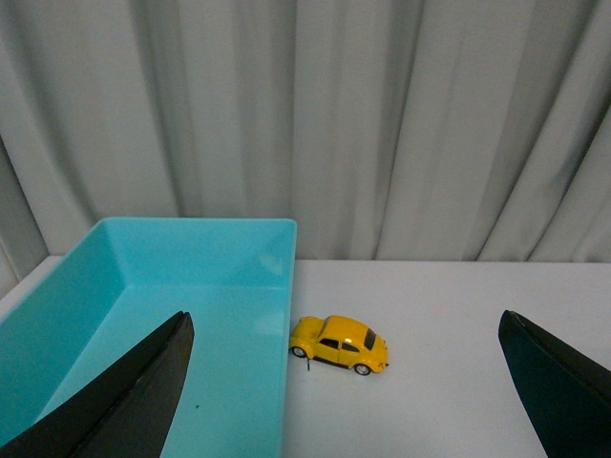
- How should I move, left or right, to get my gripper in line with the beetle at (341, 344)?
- right
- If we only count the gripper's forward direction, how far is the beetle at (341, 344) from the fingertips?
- about 20.4 centimetres
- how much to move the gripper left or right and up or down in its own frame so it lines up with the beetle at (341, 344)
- right by 2.9 centimetres / down by 22.4 centimetres
